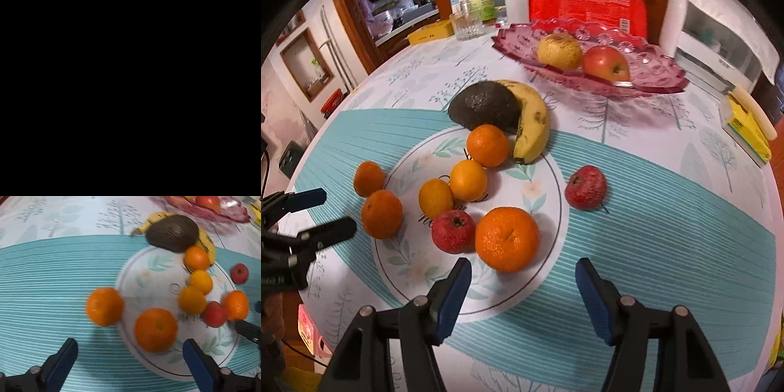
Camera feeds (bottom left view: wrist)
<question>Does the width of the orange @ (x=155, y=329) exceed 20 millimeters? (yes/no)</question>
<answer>yes</answer>
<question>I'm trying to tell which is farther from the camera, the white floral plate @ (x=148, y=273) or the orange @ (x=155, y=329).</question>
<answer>the white floral plate</answer>
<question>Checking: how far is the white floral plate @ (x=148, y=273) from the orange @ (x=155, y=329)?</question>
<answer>about 3.6 inches</answer>
